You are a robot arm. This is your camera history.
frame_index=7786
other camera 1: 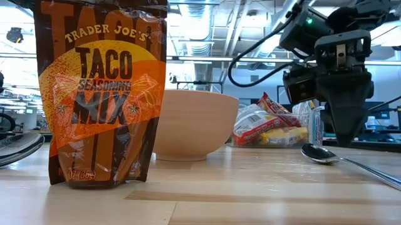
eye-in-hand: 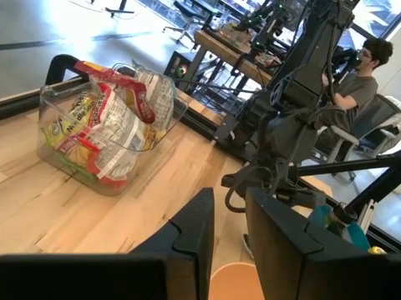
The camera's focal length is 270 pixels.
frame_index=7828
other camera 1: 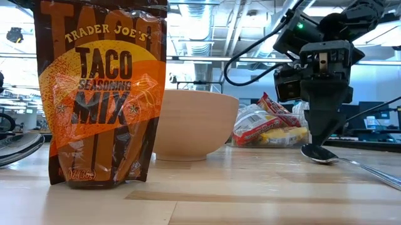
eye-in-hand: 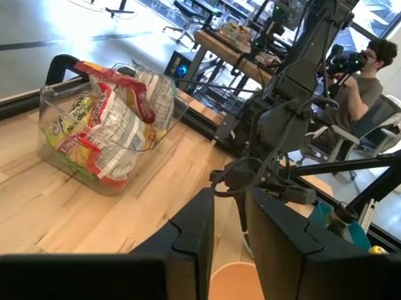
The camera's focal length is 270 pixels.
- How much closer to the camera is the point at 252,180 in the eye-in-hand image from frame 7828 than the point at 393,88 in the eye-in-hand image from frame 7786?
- 328.4 cm
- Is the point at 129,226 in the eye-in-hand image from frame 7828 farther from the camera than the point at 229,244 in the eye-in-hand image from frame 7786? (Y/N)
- N
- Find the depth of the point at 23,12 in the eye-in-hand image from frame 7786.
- 285.2 cm
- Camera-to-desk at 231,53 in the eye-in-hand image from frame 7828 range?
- 189.7 cm
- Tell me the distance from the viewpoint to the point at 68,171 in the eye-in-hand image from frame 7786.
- 41.5 cm
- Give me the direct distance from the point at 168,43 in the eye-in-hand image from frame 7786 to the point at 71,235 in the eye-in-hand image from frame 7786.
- 452.5 cm
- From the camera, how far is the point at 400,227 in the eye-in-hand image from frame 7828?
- 305.6 cm
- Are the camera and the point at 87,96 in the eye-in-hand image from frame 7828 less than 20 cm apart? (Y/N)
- N
